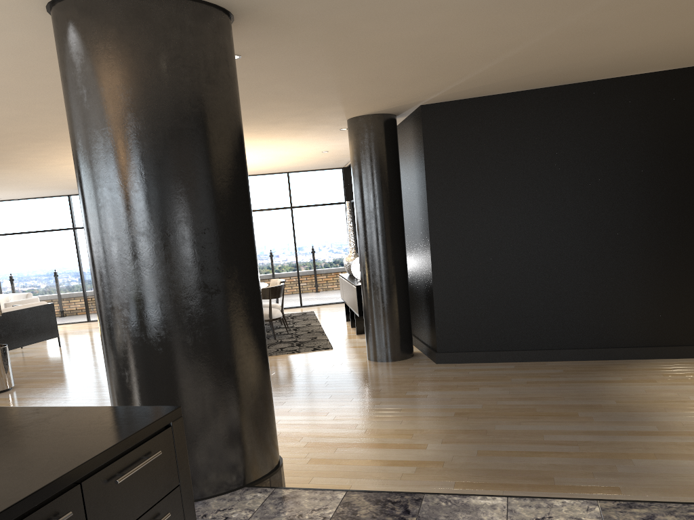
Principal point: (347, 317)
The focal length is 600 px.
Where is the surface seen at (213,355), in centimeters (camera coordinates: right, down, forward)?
(-69, 20, 311)

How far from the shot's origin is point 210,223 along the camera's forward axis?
10.0 ft

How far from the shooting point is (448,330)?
21.2ft

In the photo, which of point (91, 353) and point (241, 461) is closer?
point (241, 461)

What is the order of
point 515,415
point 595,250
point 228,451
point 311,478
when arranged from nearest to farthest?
point 228,451 < point 311,478 < point 515,415 < point 595,250

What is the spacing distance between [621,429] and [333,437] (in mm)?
2060

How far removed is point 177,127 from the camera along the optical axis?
2918mm

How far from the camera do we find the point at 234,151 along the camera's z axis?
3155mm

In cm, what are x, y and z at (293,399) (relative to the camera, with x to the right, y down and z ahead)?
(-51, 78, 566)

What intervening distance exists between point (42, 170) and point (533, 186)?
6.79 m

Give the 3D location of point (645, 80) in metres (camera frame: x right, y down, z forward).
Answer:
(2.78, -2.20, 5.57)

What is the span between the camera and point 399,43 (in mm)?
3962

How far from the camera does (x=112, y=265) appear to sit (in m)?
2.94

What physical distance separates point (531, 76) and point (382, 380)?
124 inches

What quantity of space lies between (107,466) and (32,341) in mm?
9024

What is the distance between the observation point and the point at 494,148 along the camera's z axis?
603cm

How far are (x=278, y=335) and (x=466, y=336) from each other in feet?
11.8

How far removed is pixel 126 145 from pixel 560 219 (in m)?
4.46

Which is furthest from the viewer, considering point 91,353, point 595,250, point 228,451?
point 91,353

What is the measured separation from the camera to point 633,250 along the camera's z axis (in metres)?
5.85

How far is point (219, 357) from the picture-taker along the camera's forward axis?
3127mm

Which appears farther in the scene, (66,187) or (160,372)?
(66,187)

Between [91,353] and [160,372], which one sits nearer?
[160,372]
